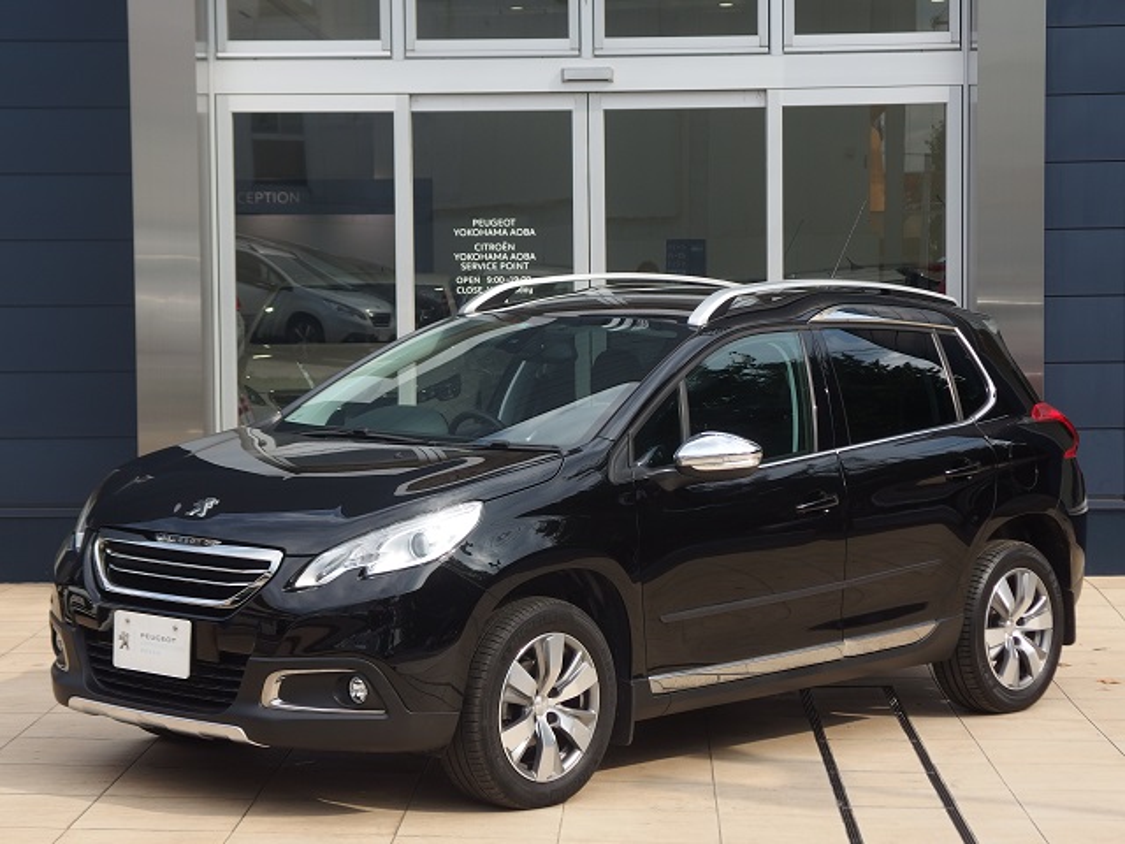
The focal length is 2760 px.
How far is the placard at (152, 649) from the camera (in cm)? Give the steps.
Edges: (112, 644), (191, 644)
Physical size ≈ 22.8 cm
Size in the image = 191 - 112 = 79 px
Depth = focal length × physical size / size in the image = 2760 × 22.8 / 79 = 796.6 cm
